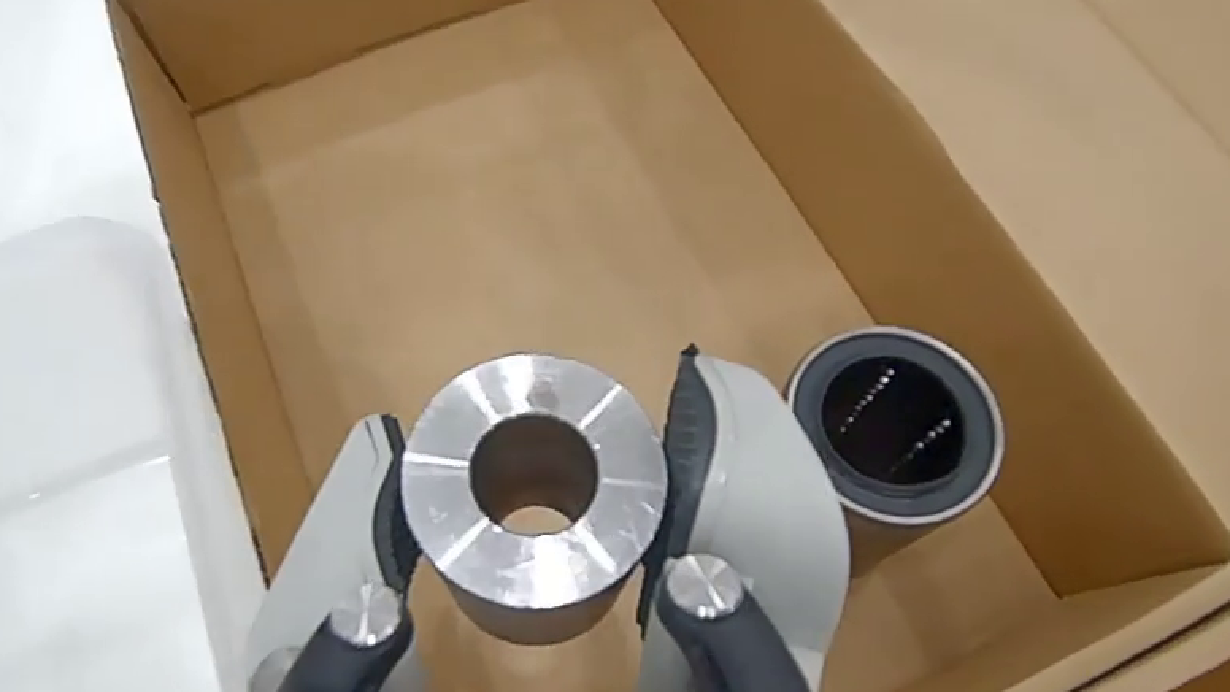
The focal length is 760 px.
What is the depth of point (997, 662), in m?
0.19
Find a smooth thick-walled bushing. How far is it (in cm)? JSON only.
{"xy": [900, 418], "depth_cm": 19.6}
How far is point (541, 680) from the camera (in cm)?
22.6
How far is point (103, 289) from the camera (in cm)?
18.8
